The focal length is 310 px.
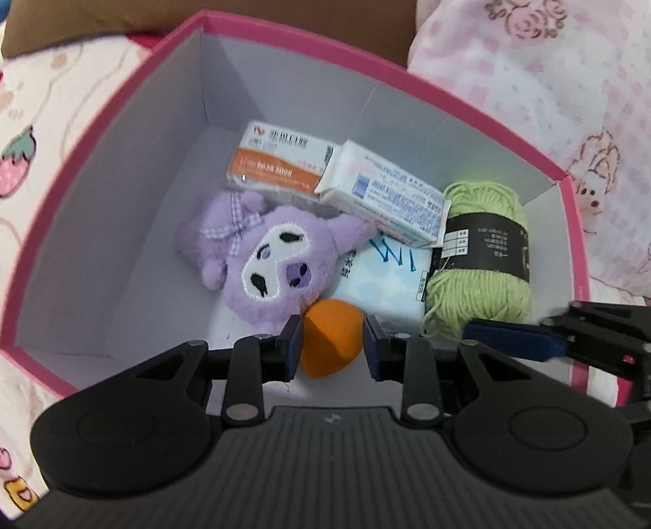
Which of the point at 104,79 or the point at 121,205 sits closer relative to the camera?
the point at 121,205

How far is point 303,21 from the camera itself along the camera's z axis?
236mm

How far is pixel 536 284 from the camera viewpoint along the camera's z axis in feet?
0.647

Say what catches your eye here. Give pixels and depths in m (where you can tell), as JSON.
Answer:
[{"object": "orange ball", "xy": [331, 337]}, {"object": "purple plush", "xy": [273, 264], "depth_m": 0.172}, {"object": "pink-rimmed box", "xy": [286, 42], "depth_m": 0.147}, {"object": "blue wipes pack", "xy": [389, 281], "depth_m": 0.207}]

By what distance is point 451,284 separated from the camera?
19.0cm

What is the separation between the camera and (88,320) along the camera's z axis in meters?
0.133

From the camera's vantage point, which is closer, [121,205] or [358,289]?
[121,205]

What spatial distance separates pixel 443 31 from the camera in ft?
0.610

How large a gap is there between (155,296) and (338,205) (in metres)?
0.134

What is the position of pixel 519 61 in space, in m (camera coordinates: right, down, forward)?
(0.158, -0.165, 0.174)

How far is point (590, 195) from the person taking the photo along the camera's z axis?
0.224m

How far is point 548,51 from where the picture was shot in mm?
159

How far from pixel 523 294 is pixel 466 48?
195mm

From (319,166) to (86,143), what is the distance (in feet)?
0.487

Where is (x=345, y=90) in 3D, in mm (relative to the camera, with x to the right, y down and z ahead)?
(12, -109, 173)

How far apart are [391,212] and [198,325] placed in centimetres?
14.3

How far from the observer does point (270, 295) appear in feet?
0.561

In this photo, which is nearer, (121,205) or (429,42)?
(121,205)
